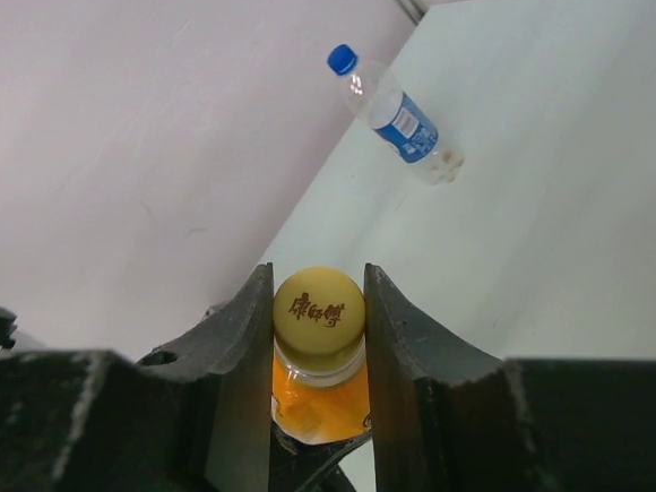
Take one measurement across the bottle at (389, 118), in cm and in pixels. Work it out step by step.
Physical size ≈ 5.5 cm
Endpoints: (375, 131), (410, 100)
Size in the image = √((410 − 375)² + (131 − 100)²) = 47 px
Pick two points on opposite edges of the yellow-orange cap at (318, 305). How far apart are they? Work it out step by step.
Physical size ≈ 3.0 cm
Endpoints: (318, 267), (318, 370)
Size in the image = 370 − 267 = 103 px
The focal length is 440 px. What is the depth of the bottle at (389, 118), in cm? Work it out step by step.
Distance = focal length × physical size / size in the image = 440 × 5.5 / 47 = 51.5 cm
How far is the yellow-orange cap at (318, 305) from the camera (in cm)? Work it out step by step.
Distance = focal length × physical size / size in the image = 440 × 3.0 / 103 = 12.8 cm
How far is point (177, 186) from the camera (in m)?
0.787
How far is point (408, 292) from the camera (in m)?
0.560
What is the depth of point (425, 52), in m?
0.795
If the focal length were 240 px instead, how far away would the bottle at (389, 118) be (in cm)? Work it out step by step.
Distance = focal length × physical size / size in the image = 240 × 5.5 / 47 = 28.1 cm
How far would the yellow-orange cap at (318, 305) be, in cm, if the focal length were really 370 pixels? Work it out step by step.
Distance = focal length × physical size / size in the image = 370 × 3.0 / 103 = 10.8 cm
